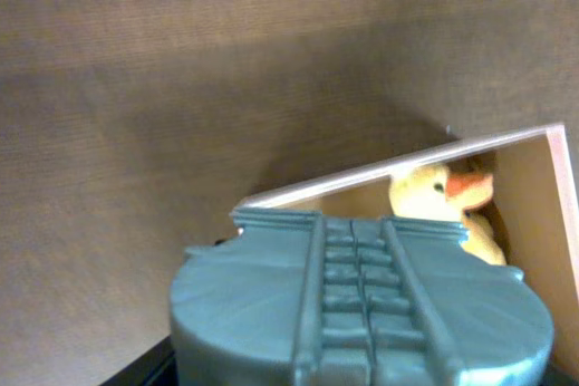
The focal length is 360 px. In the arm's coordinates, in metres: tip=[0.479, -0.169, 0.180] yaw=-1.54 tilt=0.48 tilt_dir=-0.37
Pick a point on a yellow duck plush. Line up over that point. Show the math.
Yellow duck plush: pixel (435, 194)
Going straight down, the gripper lands at: (291, 240)
Gap right in the image ≈ 0.094 m
Gap up in the image ≈ 0.035 m
Image right, in the arm's axes = (cos(yaw), sin(yaw)) = (cos(-1.54), sin(-1.54)) = (0.031, -1.000)
Image up, in the arm's axes = (-sin(yaw), cos(yaw)) = (1.000, 0.031)
Move = gap right * image right + gap up * image up = 0.094 * (0.031, -1.000) + 0.035 * (1.000, 0.031) = (0.038, -0.093) m
New position = tip + move = (0.479, -0.169) + (0.038, -0.093) = (0.517, -0.262) m
Distance to move = sqrt(0.038^2 + (-0.093)^2) = 0.100 m
Already lined up (within 0.02 m)? 0.100 >= 0.02, so no
